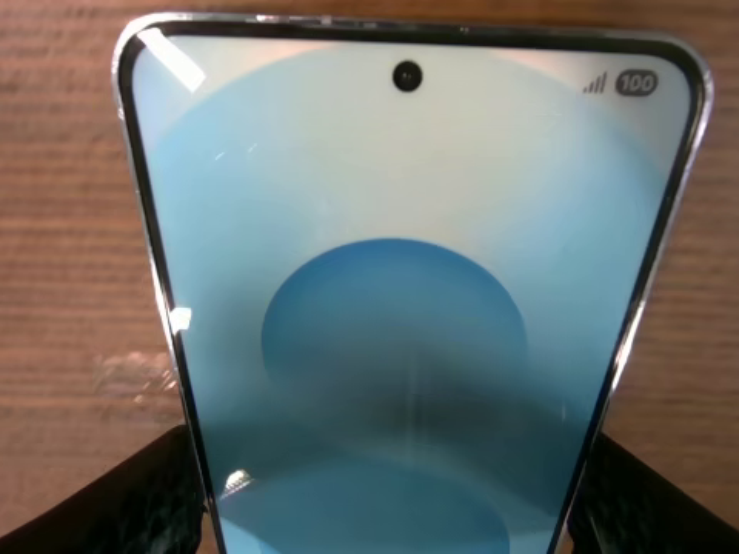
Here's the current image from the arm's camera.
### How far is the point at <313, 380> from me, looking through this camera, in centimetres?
Around 8.1 centimeters.

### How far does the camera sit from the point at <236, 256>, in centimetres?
Around 7.2 centimeters.

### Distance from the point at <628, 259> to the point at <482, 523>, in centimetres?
Around 5.8 centimeters.

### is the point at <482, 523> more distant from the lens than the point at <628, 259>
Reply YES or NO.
YES.

